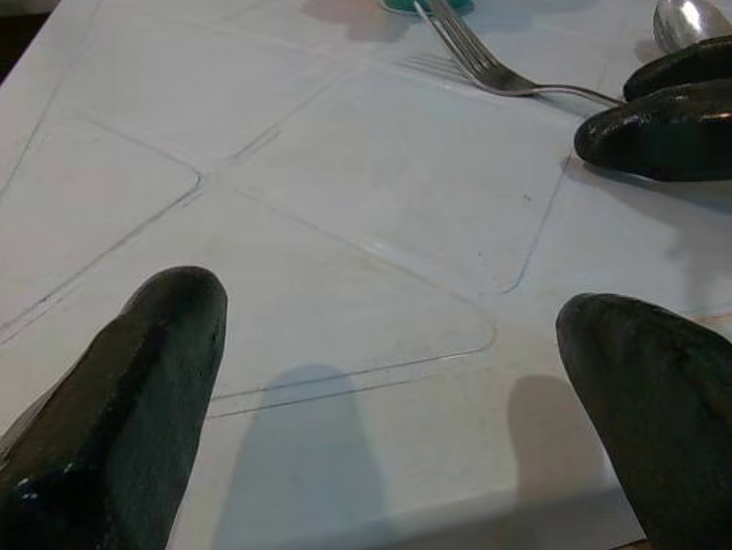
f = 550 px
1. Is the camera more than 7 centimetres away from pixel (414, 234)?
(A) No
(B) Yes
(B) Yes
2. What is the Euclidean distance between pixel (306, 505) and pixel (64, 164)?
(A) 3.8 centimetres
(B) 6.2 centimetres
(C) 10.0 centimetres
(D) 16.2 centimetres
(D) 16.2 centimetres
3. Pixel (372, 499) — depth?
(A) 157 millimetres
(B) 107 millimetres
(B) 107 millimetres
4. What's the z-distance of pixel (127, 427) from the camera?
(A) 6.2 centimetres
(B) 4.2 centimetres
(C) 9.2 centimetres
(A) 6.2 centimetres
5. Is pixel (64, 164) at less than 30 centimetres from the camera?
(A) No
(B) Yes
(B) Yes
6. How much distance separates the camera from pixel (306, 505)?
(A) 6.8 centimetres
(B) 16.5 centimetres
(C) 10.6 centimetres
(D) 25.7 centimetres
(C) 10.6 centimetres
